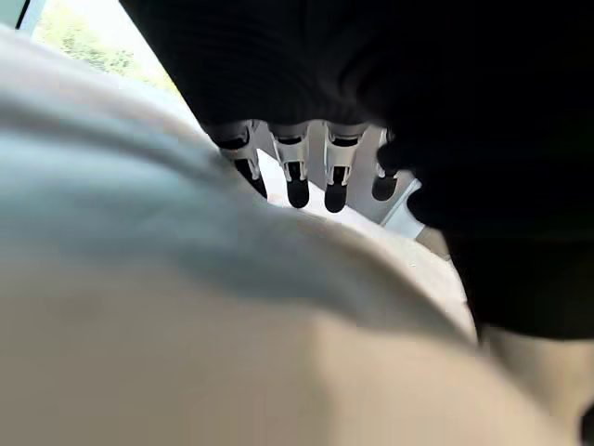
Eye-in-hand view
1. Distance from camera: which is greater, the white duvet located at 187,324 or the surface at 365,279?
The surface at 365,279
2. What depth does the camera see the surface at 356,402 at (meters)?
About 0.061 m
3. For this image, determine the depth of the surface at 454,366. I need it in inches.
About 3.2 in
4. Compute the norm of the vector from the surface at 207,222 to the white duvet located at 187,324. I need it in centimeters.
About 3.4 cm
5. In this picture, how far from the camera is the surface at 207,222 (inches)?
About 3.4 in
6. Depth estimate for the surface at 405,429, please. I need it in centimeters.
About 6.1 cm
